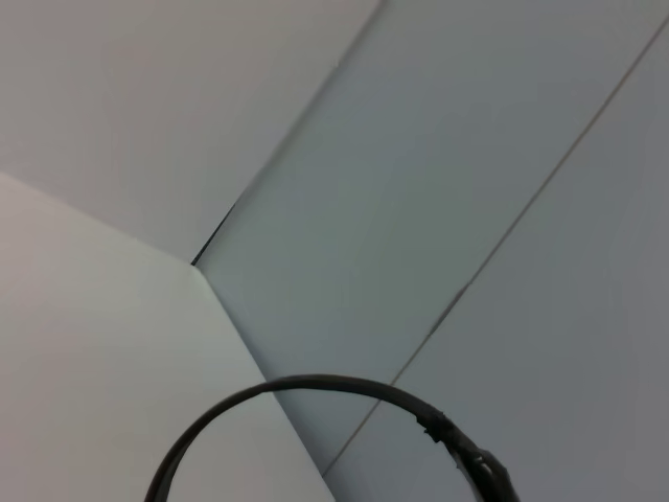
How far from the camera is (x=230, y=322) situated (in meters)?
0.731

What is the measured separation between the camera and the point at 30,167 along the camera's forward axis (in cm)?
69.2

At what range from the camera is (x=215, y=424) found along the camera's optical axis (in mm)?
507

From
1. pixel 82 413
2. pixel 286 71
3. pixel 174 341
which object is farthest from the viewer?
pixel 286 71

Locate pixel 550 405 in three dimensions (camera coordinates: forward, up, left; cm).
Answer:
(44.5, -10.7, -14.6)

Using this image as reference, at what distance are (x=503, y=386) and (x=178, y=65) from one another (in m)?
0.489

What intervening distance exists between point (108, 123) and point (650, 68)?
540 mm

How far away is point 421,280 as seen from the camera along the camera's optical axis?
22.63 inches

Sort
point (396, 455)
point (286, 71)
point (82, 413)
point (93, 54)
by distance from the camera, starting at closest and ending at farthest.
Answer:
point (82, 413) → point (396, 455) → point (93, 54) → point (286, 71)

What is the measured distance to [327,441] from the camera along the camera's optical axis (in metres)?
0.576

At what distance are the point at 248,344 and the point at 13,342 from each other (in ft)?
1.010

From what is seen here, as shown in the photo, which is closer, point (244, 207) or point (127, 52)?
point (127, 52)

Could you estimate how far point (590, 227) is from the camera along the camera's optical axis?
48.3cm

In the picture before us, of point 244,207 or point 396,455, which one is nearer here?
point 396,455

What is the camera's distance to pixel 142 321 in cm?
58.1

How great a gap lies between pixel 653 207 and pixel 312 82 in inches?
17.93

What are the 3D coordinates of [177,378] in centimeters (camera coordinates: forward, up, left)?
(53.0, -10.5, 13.7)

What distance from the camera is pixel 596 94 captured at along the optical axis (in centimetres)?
52.6

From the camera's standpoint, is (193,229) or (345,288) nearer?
(345,288)

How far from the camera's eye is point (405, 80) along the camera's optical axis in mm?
696

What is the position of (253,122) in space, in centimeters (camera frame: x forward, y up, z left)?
(77.6, 15.8, 10.8)

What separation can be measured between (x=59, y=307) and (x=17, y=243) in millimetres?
93

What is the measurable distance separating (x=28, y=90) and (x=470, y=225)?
46.9cm
